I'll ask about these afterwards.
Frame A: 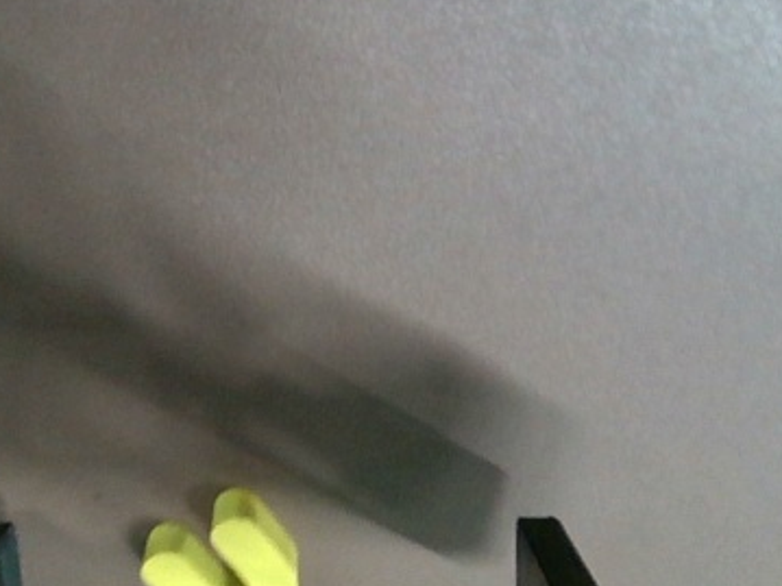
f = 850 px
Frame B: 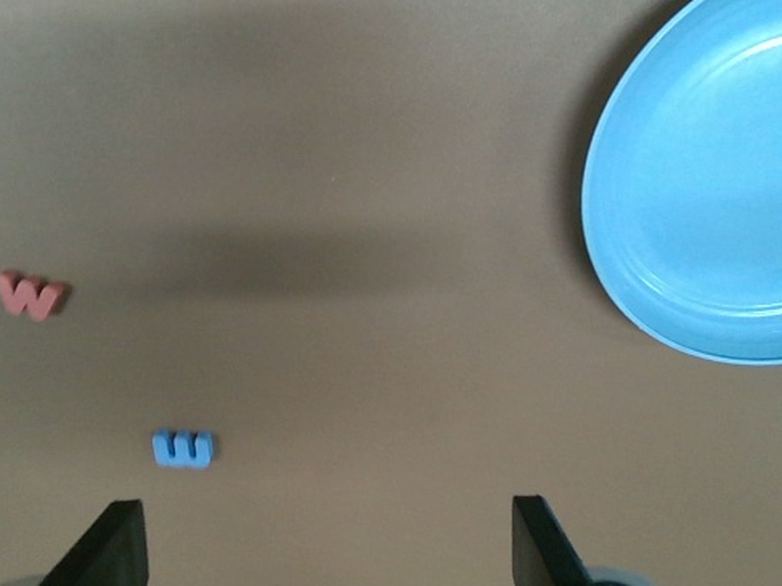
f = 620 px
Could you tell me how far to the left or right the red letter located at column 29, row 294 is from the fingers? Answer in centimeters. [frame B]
Left 18.0 cm.
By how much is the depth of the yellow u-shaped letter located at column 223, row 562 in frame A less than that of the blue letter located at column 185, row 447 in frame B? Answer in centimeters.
23.6 cm.
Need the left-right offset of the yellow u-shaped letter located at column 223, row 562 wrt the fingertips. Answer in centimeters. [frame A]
Left 0.8 cm.
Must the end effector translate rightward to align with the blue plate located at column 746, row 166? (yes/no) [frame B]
Yes.
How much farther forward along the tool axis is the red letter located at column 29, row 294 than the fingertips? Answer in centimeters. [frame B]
About 19.1 cm.
